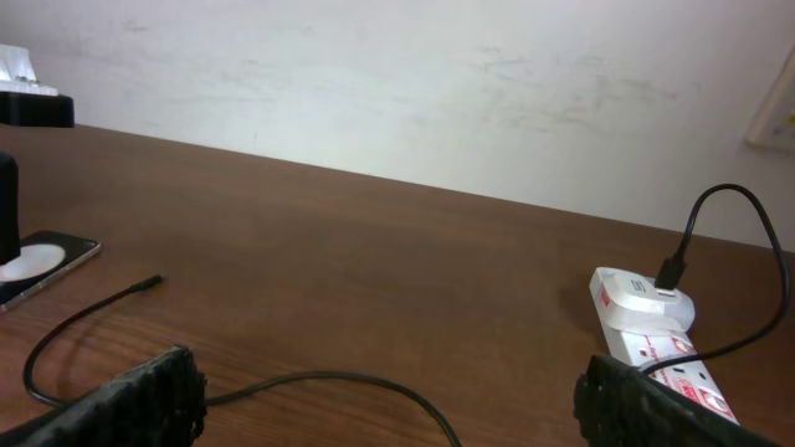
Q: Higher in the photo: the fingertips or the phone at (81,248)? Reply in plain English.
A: In the photo, the phone at (81,248) appears higher than the fingertips.
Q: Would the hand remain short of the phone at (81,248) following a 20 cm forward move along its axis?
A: Yes.
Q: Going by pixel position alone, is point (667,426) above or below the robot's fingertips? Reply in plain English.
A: In the shot, point (667,426) is below the robot's fingertips.
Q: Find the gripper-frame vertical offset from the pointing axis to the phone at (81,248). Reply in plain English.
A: The gripper should go 11.5 cm down.
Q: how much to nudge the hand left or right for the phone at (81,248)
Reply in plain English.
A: 30.9 cm to the left, approximately.
